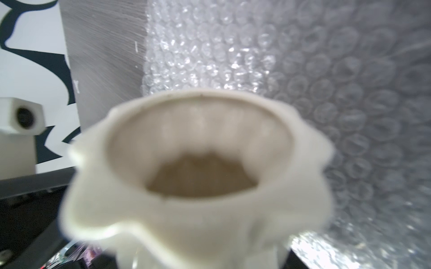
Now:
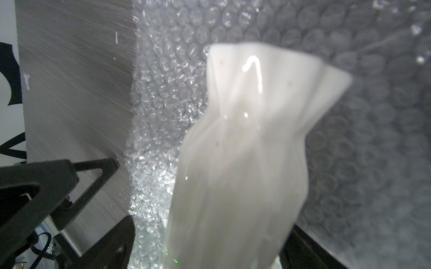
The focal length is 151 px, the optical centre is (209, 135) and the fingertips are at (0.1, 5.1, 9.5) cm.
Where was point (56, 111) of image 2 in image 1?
[98, 111]
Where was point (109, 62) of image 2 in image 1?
[132, 70]
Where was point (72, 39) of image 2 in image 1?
[103, 49]
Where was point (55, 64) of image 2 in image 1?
[94, 72]
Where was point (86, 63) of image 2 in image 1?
[115, 70]
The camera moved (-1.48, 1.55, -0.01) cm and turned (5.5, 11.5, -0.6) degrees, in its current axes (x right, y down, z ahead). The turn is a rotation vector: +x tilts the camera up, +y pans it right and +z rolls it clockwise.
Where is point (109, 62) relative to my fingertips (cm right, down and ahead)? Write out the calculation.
Same point in image 1: (132, 70)
Lens distortion: small
With the camera's turn undone = (132, 70) rotated by (-5.5, -11.5, 0.6) degrees = (94, 78)
Shift in y = 78 - 62 = 16 px
Pixels from centre = 78 - 135 = -57 px
Depth = (focal length * move down - pixels from centre * move ahead) / shift = (151 * 1.55 - (-57) * (-0.01)) / 16 = (234.05 - 0.57) / 16 = 233.48 / 16 = 14.6 cm
Right of the camera ≈ -9.6 cm
Down from the camera ≈ -6.6 cm
Offset = (right, down, depth) - fingertips = (-9.6, -6.6, 14.6) - (0.1, 5.1, 9.5) = (-9.7, -11.7, 5.1) cm
Between the fingers? no
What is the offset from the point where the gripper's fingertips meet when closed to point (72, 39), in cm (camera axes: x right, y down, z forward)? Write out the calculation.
Same point in image 1: (103, 49)
Lens distortion: small
With the camera's turn undone = (103, 49) rotated by (-5.5, -11.5, 0.6) degrees = (59, 52)
Shift in x = 59 - 72 = -13 px
Pixels from centre = 59 - 209 = -150 px
Depth = (focal length * move right - pixels from centre * move ahead) / shift = (151 * (-1.48) - (-150) * (-0.01)) / (-13) = (-223.48 - 1.5) / (-13) = -224.98 / (-13) = 17.3 cm
Right of the camera ≈ -15.7 cm
Down from the camera ≈ -10.3 cm
Offset = (right, down, depth) - fingertips = (-15.7, -10.3, 17.3) - (0.1, 5.1, 9.5) = (-15.8, -15.4, 7.8) cm
Between the fingers? no
